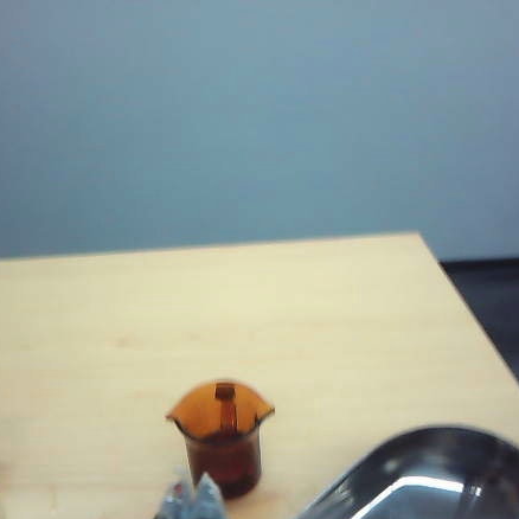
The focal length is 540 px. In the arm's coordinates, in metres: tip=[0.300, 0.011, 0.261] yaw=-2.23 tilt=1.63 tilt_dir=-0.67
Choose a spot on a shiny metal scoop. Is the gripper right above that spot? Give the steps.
Shiny metal scoop: pixel (440, 505)
Where the gripper would land: below the picture
Offset right in the picture ≈ 0.109 m
Offset up in the picture ≈ 0.162 m
Picture right, in the arm's axes = (cos(yaw), sin(yaw)) = (cos(-2.23), sin(-2.23)) = (-0.612, -0.790)
Picture up, in the arm's axes = (-sin(yaw), cos(yaw)) = (0.790, -0.612)
Move = offset right × picture right + offset up × picture up = 0.109 × (-0.612, -0.790) + 0.162 × (0.790, -0.612) = (0.061, -0.185) m
New position = tip + move = (0.300, 0.011) + (0.061, -0.185) = (0.361, -0.174) m
Distance to move = √(0.061² + (-0.185)²) = 0.195 m
Lined up (within 0.02 m)? 0.195 ≥ 0.02, so no
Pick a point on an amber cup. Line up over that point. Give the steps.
Amber cup: pixel (223, 437)
Where the gripper would land: below the picture
Offset right in the picture ≈ -0.021 m
Offset up in the picture ≈ 0.191 m
Picture right, in the arm's axes = (cos(yaw), sin(yaw)) = (cos(-2.23), sin(-2.23)) = (-0.612, -0.790)
Picture up, in the arm's axes = (-sin(yaw), cos(yaw)) = (0.790, -0.612)
Move = offset right × picture right + offset up × picture up = -0.021 × (-0.612, -0.790) + 0.191 × (0.790, -0.612) = (0.164, -0.100) m
New position = tip + move = (0.300, 0.011) + (0.164, -0.100) = (0.464, -0.089) m
Distance to move = √(0.164² + (-0.100)²) = 0.192 m
Lined up before moving (within 0.02 m)? 0.192 ≥ 0.02, so no
